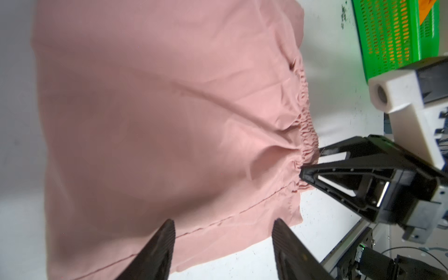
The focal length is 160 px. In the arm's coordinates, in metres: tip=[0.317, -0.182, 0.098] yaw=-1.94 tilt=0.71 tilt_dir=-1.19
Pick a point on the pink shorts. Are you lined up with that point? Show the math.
Pink shorts: at (158, 133)
Going straight down, the gripper lands at: (178, 188)
Offset right in the picture ≈ -0.021 m
Offset up in the picture ≈ 0.054 m
Picture right, in the arm's axes = (cos(yaw), sin(yaw)) = (cos(-1.94), sin(-1.94)) = (-0.361, -0.933)
Picture up, in the arm's axes = (-sin(yaw), cos(yaw)) = (0.933, -0.361)
Move = offset right · picture right + offset up · picture up = -0.021 · (-0.361, -0.933) + 0.054 · (0.933, -0.361) = (0.058, 0.000) m
Goal = tip + move = (0.317, -0.182) + (0.058, 0.000) = (0.375, -0.182) m
Distance to move = √(0.058² + 0.000²) = 0.058 m
Lined up (within 0.02 m)? 0.058 ≥ 0.02, so no
